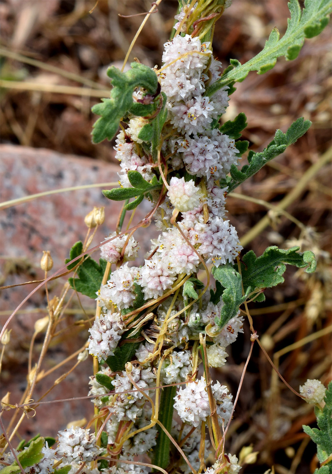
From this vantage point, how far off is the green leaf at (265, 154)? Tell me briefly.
Its depth is about 122 mm.
